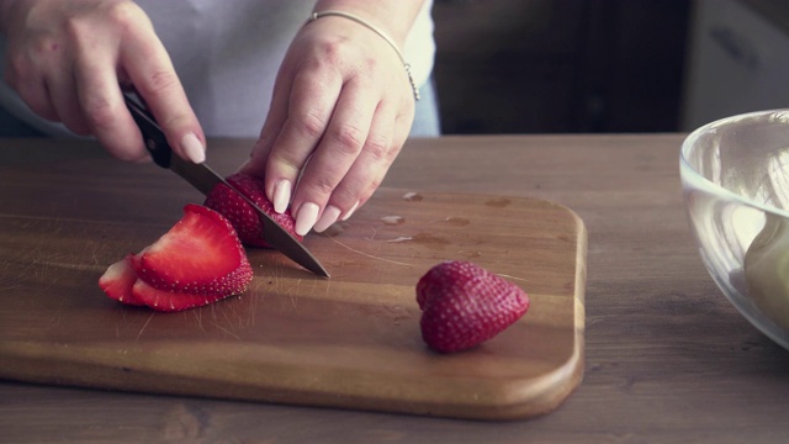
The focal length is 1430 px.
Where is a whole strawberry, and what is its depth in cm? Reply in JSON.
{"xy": [466, 305], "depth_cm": 57.2}
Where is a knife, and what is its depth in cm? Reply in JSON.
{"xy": [215, 179], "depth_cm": 67.3}
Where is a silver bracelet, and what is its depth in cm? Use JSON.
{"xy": [376, 31], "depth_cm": 71.2}
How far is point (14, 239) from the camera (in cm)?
68.9
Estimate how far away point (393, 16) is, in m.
0.737
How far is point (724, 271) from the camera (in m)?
0.596
